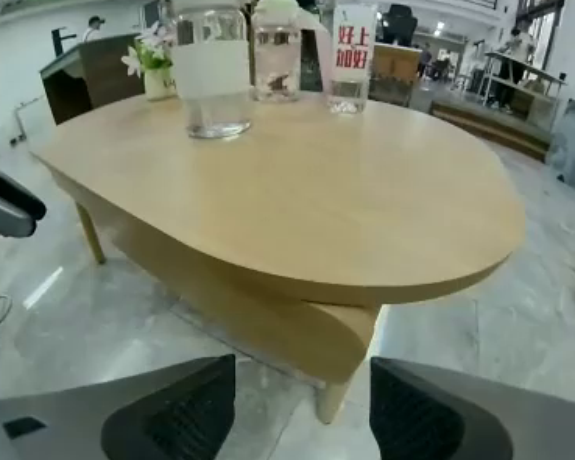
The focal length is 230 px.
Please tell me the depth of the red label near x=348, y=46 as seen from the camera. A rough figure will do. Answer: Approx. 0.28 meters.
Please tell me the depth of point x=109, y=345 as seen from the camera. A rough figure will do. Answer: Approx. 0.48 meters.
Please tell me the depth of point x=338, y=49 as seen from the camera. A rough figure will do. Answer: Approx. 0.29 meters.
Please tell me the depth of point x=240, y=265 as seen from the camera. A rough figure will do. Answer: Approx. 0.10 meters.
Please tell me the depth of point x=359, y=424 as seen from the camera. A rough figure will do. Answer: Approx. 0.36 meters.
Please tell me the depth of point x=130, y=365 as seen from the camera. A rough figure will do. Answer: Approx. 0.45 meters.
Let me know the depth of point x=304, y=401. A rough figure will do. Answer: Approx. 0.41 meters.
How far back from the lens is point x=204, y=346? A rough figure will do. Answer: Approx. 0.50 meters.
